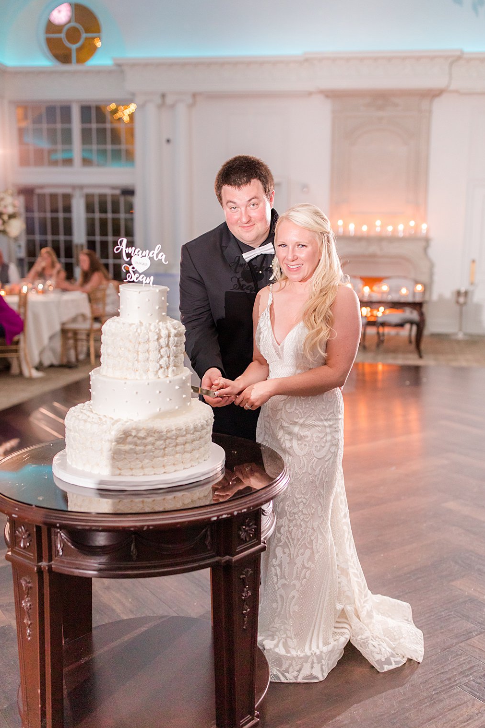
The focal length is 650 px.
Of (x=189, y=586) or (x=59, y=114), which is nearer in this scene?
(x=189, y=586)

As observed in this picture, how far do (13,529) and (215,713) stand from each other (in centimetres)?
92

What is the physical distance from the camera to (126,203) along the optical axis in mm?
13103

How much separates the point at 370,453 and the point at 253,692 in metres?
3.35

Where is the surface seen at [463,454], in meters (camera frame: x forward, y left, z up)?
(5.24, -1.77, -0.73)

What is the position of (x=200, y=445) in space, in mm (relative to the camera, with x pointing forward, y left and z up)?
(1962, 125, -243)

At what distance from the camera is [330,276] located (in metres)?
2.35

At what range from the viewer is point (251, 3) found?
12.2 metres

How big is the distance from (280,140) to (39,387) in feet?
23.7

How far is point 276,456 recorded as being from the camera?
222 centimetres

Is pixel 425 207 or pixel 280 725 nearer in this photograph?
pixel 280 725

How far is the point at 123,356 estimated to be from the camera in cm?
191

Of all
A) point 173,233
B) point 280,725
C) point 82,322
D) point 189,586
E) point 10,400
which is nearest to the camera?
point 280,725

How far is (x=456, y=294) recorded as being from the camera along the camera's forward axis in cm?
1228

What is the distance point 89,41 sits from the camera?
12698 mm

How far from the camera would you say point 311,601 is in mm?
2507

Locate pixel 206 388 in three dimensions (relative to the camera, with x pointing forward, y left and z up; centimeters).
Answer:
(249, 14, -9)

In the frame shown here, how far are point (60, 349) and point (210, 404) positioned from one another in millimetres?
6735

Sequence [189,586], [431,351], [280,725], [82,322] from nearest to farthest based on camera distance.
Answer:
1. [280,725]
2. [189,586]
3. [82,322]
4. [431,351]

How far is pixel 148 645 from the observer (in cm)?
252

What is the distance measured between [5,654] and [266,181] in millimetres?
2162

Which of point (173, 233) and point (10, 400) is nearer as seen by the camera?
point (10, 400)

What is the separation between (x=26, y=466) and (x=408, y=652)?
1.65m
